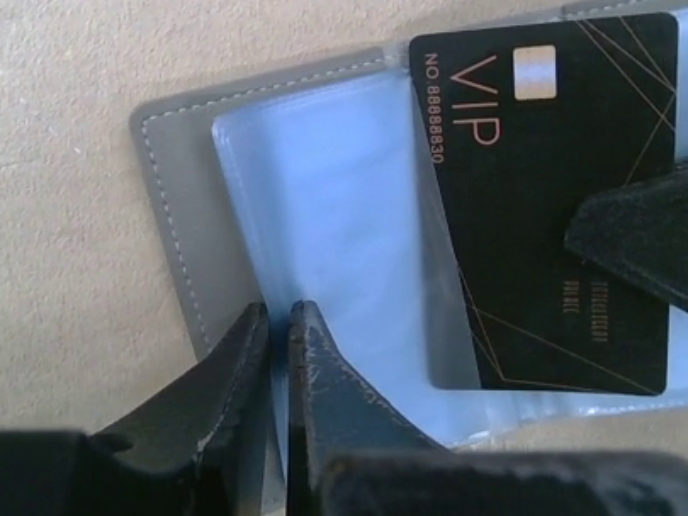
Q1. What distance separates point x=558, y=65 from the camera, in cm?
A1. roughly 13.3 centimeters

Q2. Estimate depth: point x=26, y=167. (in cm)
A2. roughly 13.6 centimeters

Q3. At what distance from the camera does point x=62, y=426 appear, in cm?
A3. roughly 15.2 centimeters

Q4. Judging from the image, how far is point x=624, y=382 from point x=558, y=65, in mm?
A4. roughly 75 millimeters

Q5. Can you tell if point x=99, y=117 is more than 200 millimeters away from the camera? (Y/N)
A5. N

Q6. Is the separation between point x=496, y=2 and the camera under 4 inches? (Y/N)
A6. N

